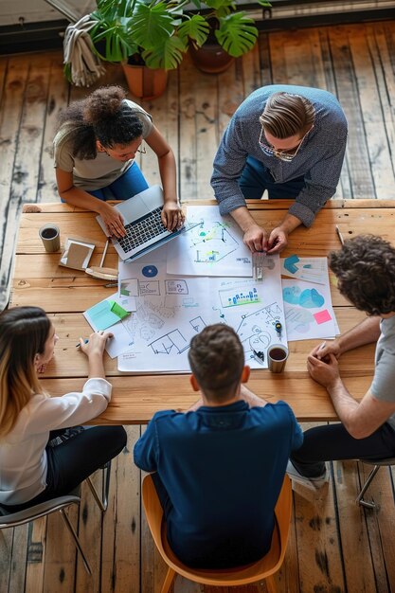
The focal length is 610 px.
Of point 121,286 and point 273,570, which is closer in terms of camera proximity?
point 273,570

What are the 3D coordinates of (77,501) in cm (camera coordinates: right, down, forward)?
(-38, 65, 192)

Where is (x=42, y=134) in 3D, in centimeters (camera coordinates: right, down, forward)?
(-93, -98, 366)

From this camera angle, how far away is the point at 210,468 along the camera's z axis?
1583 mm

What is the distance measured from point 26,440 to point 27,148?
7.28 ft

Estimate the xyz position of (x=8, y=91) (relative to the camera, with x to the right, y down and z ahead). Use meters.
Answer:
(-1.18, -1.28, 3.80)

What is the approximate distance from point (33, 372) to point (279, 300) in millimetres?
864

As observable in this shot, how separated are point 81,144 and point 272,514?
149 centimetres

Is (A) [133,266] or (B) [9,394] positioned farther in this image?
(A) [133,266]

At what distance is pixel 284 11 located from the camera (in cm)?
388

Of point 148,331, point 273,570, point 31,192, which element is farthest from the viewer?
point 31,192

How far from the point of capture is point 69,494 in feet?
6.84

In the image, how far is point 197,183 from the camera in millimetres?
3469

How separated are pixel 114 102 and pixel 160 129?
149cm

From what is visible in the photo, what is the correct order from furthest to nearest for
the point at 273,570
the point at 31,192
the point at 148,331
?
the point at 31,192 > the point at 148,331 > the point at 273,570

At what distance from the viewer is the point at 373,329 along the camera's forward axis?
2016mm

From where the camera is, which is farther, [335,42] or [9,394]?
[335,42]

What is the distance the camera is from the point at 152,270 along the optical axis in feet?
7.25

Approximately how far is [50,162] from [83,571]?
87.9 inches

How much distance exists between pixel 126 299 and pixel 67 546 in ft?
3.56

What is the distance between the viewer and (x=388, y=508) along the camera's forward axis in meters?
2.53

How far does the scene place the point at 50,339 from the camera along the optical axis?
190 cm

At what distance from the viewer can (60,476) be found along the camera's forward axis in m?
2.10
